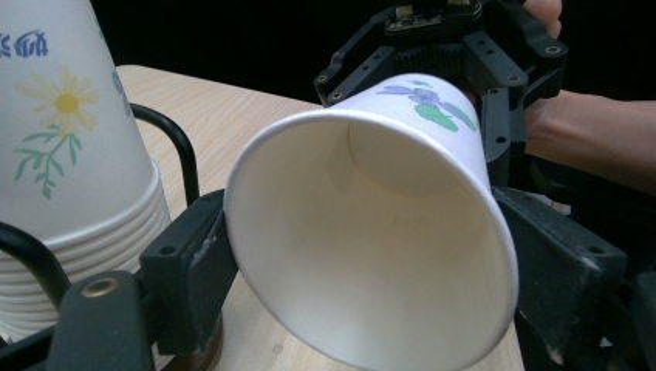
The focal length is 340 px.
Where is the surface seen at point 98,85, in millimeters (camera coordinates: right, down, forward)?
(-73, -32, 105)

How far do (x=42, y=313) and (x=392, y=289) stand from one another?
0.126 meters

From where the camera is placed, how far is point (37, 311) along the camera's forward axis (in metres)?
0.120

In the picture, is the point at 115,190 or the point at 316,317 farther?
the point at 115,190

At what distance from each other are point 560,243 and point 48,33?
133mm

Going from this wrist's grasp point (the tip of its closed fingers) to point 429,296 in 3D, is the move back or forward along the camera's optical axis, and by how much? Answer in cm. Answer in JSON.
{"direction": "back", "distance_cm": 2.5}

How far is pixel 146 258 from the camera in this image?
0.208 ft

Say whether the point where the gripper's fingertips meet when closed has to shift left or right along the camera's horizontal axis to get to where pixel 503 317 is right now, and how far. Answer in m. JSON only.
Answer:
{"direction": "right", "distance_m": 0.024}

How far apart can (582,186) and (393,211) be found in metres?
0.305

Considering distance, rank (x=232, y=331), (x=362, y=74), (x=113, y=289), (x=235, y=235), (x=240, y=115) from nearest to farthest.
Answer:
(x=113, y=289) → (x=235, y=235) → (x=362, y=74) → (x=232, y=331) → (x=240, y=115)

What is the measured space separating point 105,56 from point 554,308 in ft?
0.466

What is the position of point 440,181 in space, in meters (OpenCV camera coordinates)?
(0.038, -0.001, 0.115)

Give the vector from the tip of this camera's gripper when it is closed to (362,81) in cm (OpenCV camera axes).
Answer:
(0.7, -5.8, 4.9)

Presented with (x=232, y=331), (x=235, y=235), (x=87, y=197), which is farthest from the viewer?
(x=232, y=331)

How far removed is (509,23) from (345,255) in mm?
136

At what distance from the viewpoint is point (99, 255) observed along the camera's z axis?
0.118 metres

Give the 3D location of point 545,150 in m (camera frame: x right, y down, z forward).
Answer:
(0.175, -0.028, 0.270)

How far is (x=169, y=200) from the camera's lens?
0.992ft

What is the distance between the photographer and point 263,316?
0.718 ft

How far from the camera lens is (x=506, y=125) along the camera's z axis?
11.2 centimetres

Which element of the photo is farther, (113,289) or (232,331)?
(232,331)

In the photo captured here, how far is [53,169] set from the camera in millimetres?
100

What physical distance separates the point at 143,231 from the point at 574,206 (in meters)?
0.377

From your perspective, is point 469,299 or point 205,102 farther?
point 205,102

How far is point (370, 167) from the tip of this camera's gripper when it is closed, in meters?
0.019

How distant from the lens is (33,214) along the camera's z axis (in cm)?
10.1

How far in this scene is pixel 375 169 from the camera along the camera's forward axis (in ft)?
0.406
